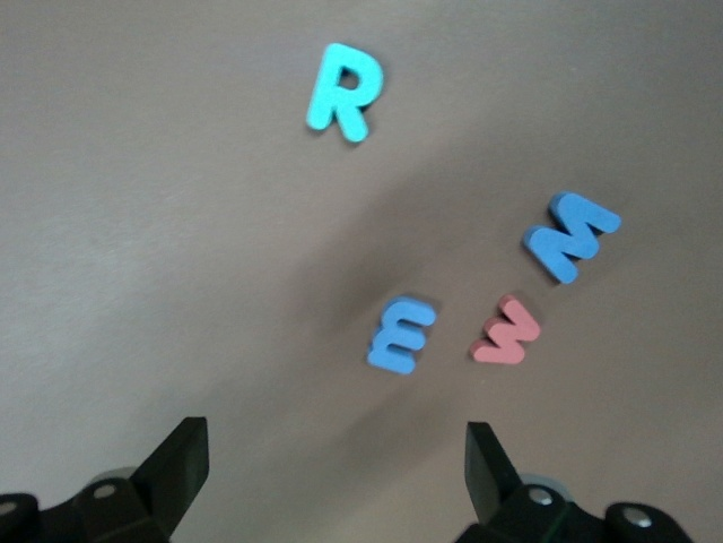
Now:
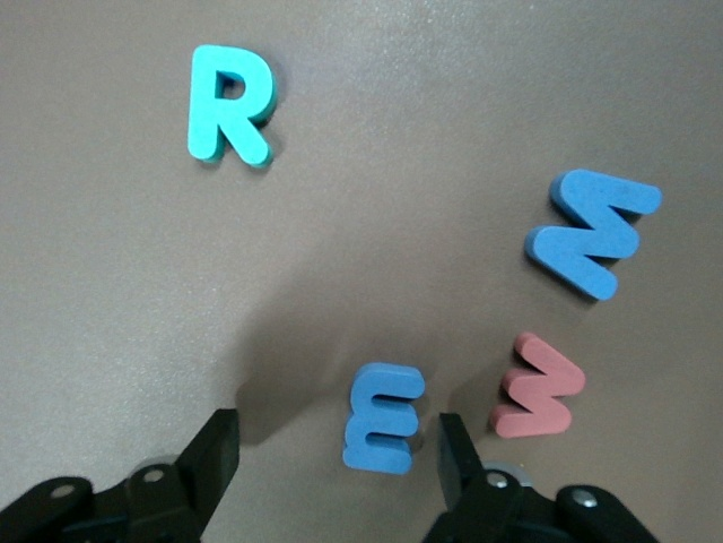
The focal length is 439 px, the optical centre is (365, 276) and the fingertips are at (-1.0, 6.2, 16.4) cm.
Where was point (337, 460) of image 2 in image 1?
[360, 356]
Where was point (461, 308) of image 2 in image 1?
[470, 270]
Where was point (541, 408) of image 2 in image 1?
[507, 346]
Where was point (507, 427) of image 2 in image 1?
[482, 354]
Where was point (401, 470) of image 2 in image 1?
[406, 371]
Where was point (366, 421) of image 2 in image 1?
[390, 335]
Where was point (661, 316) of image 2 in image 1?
[598, 300]
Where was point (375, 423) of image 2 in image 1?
[396, 338]
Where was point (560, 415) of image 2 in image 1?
[518, 353]
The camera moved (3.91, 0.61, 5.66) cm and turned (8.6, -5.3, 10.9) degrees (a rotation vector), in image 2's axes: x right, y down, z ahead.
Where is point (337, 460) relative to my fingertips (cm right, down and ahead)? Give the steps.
Match in image 1: (360, 356)
Lens distortion: small
Without the rotation = (360, 356) rotated by (-8.6, 5.3, -10.9) degrees = (424, 422)
Disparity in x = 424 − 337 = 87 px
Pixels from centre = 424 − 365 = 59 px
Depth = (focal length × move right − pixels from centre × move ahead) ÷ disparity = (439 × 3.91 − 59 × 5.66) ÷ 87 = (1716.49 − 333.94) ÷ 87 = 1382.55 ÷ 87 = 15.9 cm
Right of the camera = (x − centre x) × depth ÷ focal length = (337 − 365) × 15.9 ÷ 439 = -1.0 cm
Down from the camera = (y − centre y) × depth ÷ focal length = (460 − 276) × 15.9 ÷ 439 = 6.7 cm
From the fingertips = (right, down, depth) − fingertips = (-1.0, 6.7, 15.9) − (-1.0, 6.2, 16.4) = (0.0, 0.5, -0.5) cm
Between the fingers? yes
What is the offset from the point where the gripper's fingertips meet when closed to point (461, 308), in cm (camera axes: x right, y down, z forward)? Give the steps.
Match in image 1: (470, 270)
Lens distortion: small
Without the rotation = (470, 270) rotated by (-8.6, 5.3, -10.9) degrees = (518, 312)
Disparity in x = 518 − 461 = 57 px
Pixels from centre = 518 − 365 = 153 px
Depth = (focal length × move right − pixels from centre × move ahead) ÷ disparity = (439 × 3.91 − 153 × 5.66) ÷ 57 = (1716.49 − 865.98) ÷ 57 = 850.51 ÷ 57 = 14.9 cm
Right of the camera = (x − centre x) × depth ÷ focal length = (461 − 365) × 14.9 ÷ 439 = 3.3 cm
Down from the camera = (y − centre y) × depth ÷ focal length = (308 − 276) × 14.9 ÷ 439 = 1.1 cm
From the fingertips = (right, down, depth) − fingertips = (3.3, 1.1, 14.9) − (-1.0, 6.2, 16.4) = (4.3, -5.1, -1.5) cm
Between the fingers? no
